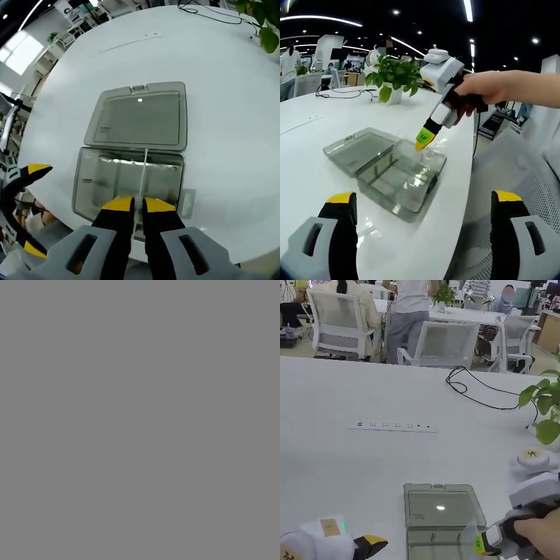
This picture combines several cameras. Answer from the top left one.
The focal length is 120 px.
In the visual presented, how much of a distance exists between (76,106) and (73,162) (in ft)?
0.517

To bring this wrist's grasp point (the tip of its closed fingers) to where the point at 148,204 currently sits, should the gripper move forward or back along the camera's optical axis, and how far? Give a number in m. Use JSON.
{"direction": "back", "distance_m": 0.029}

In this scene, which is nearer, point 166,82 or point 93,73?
point 166,82

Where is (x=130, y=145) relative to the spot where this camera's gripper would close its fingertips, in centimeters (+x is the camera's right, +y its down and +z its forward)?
(-1.6, -5.7, 5.3)

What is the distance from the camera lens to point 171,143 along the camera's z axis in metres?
0.159

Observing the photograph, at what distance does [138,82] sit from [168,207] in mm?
245

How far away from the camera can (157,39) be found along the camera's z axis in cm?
29.0

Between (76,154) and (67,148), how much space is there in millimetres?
43

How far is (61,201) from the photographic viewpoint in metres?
0.233

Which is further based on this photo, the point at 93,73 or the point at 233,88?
the point at 93,73

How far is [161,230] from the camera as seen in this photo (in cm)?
6.2

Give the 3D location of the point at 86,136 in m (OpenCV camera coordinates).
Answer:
(-0.094, -0.007, 0.204)

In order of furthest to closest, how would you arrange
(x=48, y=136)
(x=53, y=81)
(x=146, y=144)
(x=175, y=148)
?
1. (x=53, y=81)
2. (x=48, y=136)
3. (x=146, y=144)
4. (x=175, y=148)

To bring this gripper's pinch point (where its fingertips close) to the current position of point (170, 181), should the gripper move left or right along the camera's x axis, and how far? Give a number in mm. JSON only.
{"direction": "right", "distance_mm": 41}

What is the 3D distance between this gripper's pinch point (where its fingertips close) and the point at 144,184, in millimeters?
58

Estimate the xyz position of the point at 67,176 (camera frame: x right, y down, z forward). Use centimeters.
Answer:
(-17.1, 8.7, 24.6)

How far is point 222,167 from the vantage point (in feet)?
0.491

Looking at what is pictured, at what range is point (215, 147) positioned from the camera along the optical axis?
0.532 feet

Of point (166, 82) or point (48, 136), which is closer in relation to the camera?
point (166, 82)

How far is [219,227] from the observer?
12.1 cm

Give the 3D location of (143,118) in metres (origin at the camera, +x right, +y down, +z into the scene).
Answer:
(0.005, -0.035, 0.193)

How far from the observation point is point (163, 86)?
0.192 metres

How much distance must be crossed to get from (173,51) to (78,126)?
1.020ft

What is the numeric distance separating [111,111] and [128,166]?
103 mm

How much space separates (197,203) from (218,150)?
85mm

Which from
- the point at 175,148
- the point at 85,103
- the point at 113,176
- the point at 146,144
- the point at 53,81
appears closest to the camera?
the point at 175,148

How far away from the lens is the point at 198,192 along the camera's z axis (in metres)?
0.152
